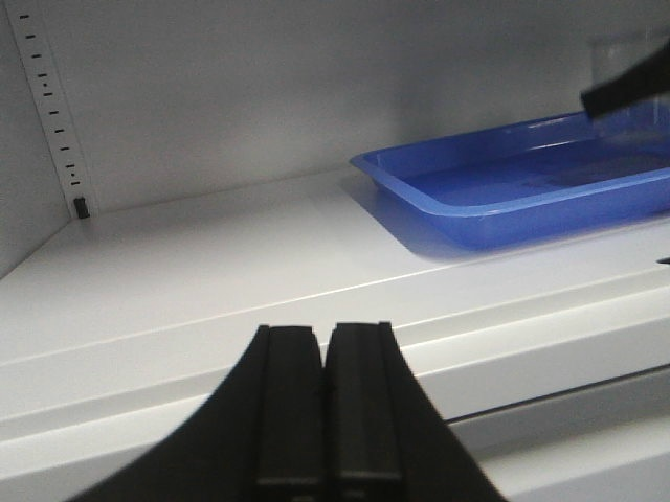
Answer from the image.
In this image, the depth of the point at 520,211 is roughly 11.1 inches.
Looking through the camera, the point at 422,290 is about 10.7 inches away.
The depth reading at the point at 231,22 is 22.3 inches.
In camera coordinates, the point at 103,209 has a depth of 23.4 inches.
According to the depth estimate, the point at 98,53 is 21.7 inches from the camera.
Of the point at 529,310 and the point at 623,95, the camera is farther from the point at 623,95.
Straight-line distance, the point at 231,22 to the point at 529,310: 18.2 inches.
